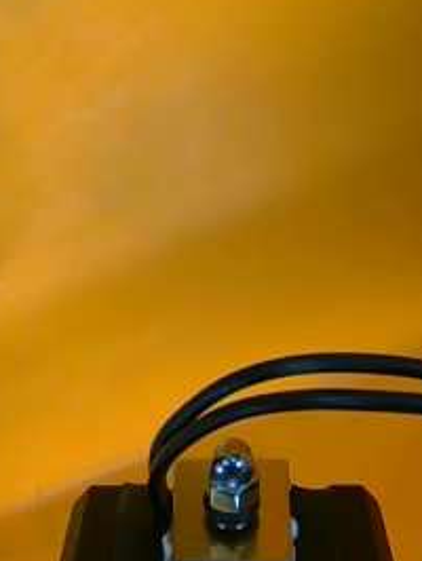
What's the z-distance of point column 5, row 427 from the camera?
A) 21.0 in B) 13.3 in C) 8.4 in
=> C
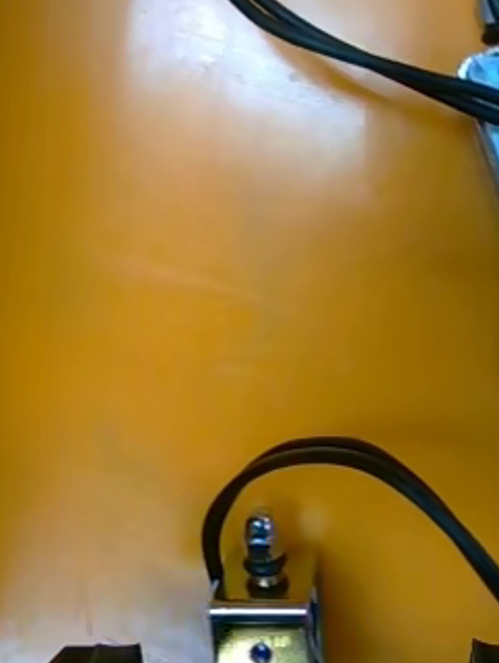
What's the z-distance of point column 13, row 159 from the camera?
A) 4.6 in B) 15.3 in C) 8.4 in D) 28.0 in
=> A
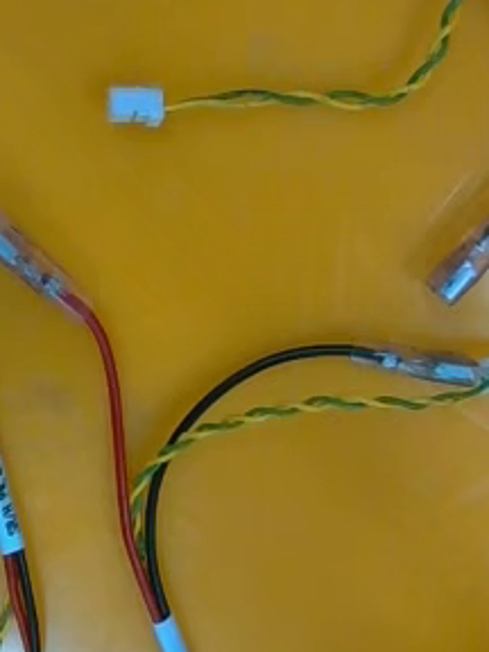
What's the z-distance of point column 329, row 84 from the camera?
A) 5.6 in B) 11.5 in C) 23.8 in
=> A
